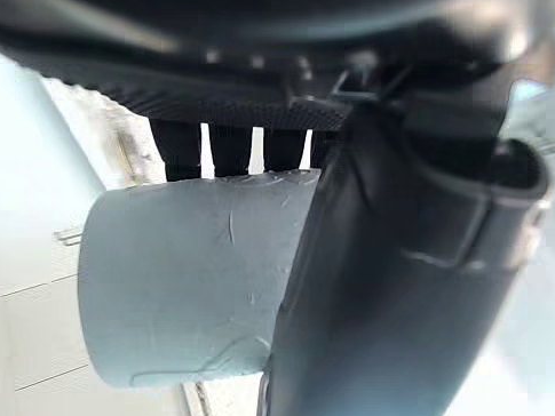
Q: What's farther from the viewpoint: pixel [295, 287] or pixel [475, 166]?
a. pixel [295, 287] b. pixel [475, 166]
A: a
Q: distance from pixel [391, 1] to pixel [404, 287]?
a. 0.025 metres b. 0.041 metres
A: b
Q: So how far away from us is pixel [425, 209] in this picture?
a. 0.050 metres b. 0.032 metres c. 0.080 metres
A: a
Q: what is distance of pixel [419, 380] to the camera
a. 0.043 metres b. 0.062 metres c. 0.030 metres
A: b
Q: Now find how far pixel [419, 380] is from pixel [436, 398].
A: 0.005 metres
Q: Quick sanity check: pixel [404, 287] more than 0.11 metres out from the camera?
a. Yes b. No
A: b
